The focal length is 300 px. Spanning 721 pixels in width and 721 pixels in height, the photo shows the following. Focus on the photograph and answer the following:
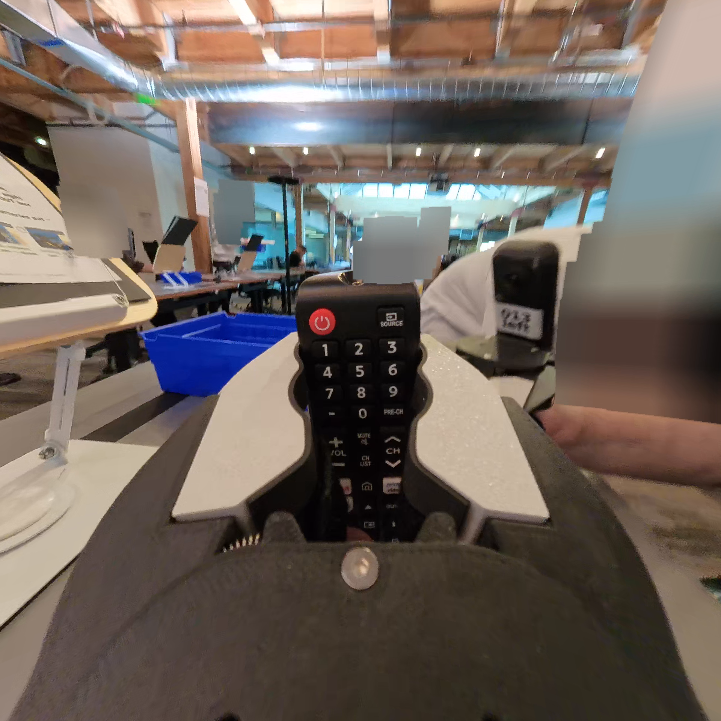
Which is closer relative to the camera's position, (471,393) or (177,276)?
(471,393)

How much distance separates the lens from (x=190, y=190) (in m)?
3.962

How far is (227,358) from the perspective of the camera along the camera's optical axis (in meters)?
0.446

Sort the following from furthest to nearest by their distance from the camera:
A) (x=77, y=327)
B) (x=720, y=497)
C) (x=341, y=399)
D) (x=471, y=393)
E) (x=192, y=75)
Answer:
(x=192, y=75) → (x=720, y=497) → (x=77, y=327) → (x=341, y=399) → (x=471, y=393)

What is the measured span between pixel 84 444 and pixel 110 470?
0.079 metres

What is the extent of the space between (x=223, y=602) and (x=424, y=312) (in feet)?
2.386

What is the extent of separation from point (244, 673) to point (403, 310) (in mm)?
94

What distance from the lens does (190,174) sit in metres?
3.912

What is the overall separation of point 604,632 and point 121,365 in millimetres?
2809

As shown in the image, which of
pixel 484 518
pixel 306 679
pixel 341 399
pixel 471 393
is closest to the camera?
pixel 306 679

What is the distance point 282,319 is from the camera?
0.634 meters

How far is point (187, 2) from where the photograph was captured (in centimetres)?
314.5

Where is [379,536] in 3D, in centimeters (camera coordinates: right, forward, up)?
(0.9, 14.0, -8.1)

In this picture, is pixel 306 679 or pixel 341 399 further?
pixel 341 399

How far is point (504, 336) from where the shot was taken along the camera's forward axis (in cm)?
27.2

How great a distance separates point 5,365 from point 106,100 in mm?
4162

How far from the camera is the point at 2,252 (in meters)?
0.242

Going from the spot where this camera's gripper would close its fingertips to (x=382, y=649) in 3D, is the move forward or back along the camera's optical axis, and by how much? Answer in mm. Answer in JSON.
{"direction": "back", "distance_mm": 102}

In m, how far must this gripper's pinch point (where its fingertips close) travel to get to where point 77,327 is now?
0.260

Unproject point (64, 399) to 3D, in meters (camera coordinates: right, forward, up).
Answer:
(-0.291, 0.297, -0.039)

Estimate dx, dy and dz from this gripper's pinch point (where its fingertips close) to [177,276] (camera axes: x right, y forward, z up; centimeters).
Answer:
(-155.2, 241.5, 69.9)

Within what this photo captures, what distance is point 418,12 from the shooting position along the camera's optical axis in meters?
3.116

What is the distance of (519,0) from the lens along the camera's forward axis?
254.7 centimetres

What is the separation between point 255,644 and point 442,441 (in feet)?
0.172

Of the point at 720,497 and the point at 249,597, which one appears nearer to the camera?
the point at 249,597

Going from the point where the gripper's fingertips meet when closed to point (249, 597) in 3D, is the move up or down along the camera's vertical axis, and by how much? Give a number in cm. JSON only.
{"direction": "down", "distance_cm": 4.6}

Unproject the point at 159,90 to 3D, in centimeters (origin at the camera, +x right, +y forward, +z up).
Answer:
(-224.0, 337.6, 301.1)
